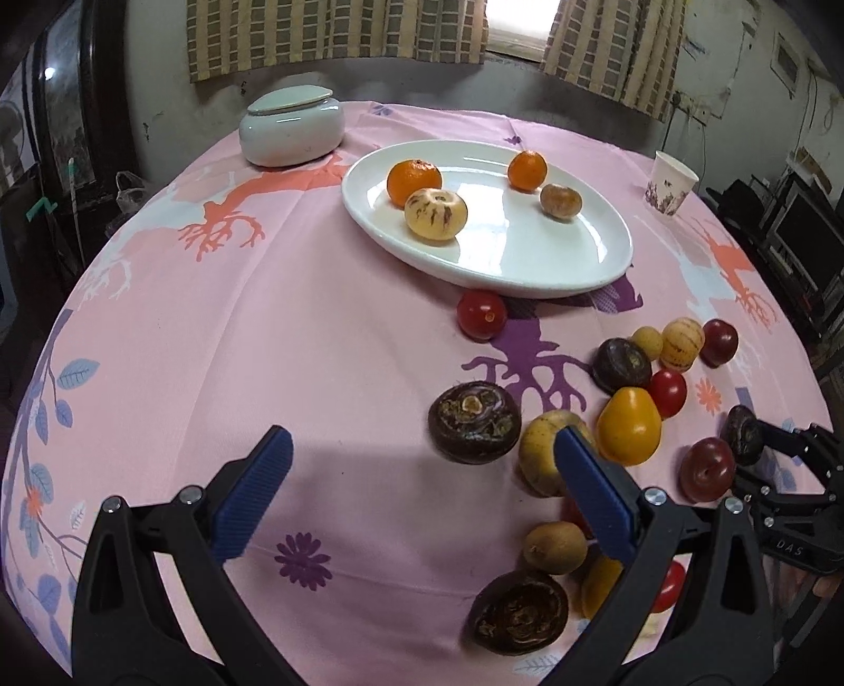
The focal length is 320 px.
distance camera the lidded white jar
Its depth is about 11.4in.
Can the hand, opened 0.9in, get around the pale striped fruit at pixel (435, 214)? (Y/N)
N
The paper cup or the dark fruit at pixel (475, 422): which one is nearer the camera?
The dark fruit is closer.
